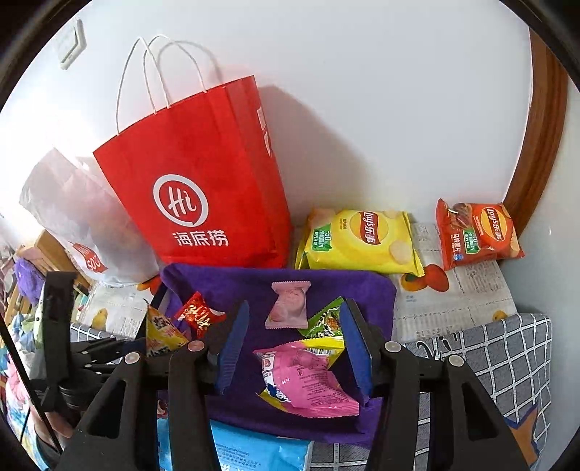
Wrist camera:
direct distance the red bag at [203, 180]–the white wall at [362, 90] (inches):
9.0
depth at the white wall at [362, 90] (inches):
9.0
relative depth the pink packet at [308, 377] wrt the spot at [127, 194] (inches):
-2.7
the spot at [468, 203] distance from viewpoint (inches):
12.2
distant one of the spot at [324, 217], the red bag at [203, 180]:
spot at [324, 217]
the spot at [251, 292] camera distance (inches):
12.5
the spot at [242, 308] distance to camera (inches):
4.1
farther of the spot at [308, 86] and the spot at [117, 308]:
spot at [117, 308]
